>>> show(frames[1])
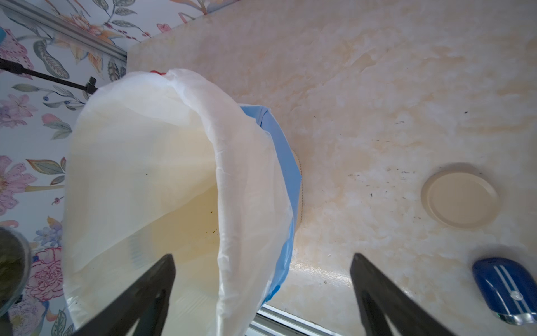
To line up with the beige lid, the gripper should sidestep right.
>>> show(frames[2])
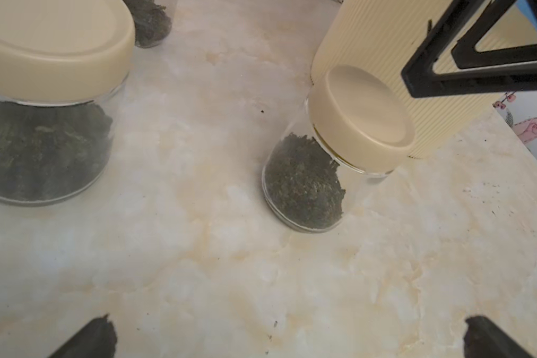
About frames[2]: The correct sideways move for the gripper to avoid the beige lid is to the right.
